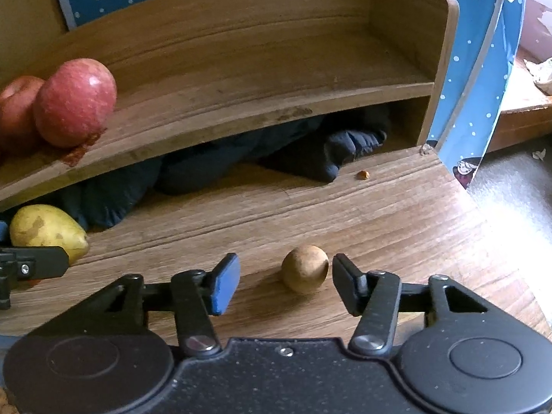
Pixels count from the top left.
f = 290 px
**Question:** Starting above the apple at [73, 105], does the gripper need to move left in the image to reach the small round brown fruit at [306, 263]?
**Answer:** no

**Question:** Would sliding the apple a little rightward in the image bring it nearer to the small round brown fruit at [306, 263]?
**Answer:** yes

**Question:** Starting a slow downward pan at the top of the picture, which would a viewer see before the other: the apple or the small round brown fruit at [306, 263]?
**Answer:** the apple

